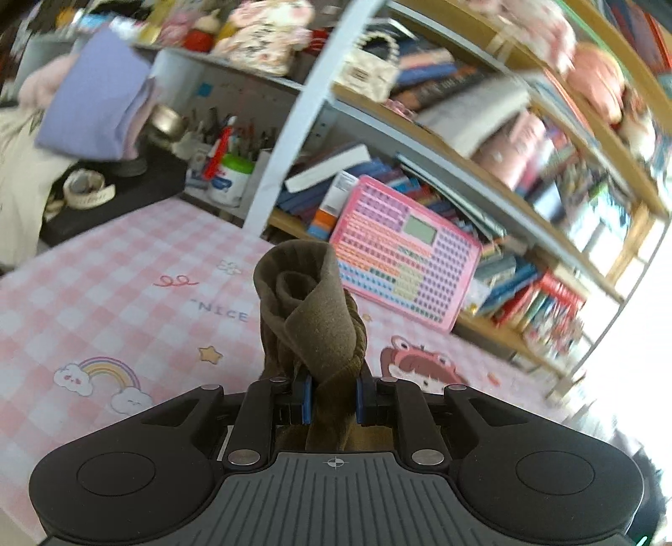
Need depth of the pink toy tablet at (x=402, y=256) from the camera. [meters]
0.601

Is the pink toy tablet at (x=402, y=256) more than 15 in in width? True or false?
False.

